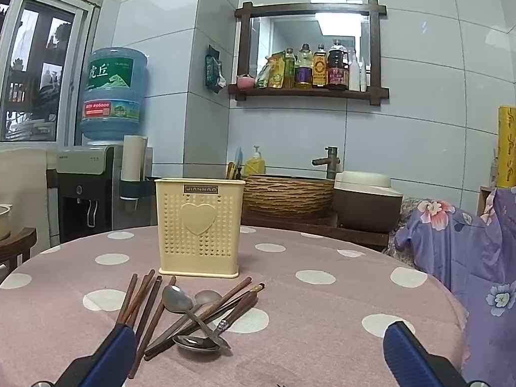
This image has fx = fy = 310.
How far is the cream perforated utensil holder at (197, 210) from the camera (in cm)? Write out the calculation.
Actual size ~ 13.2 cm
Edge pixels: (158, 226), (239, 229)
Size in pixels = sqrt((239 - 158)**2 + (229 - 226)**2) = 81 px
Depth = focal length * actual size / size in pixels = 310 * 13.2 / 81 = 50.5 cm
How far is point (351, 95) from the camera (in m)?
1.249
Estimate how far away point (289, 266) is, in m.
0.583
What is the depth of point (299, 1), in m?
1.253
